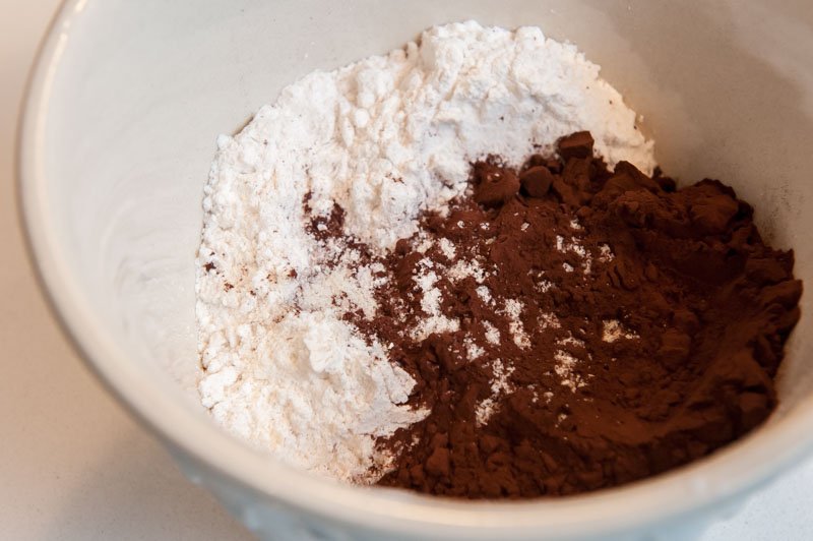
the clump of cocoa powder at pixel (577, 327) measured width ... 8.8 cm
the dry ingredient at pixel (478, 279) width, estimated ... 13.3 cm
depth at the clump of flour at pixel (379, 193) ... 26.2 cm
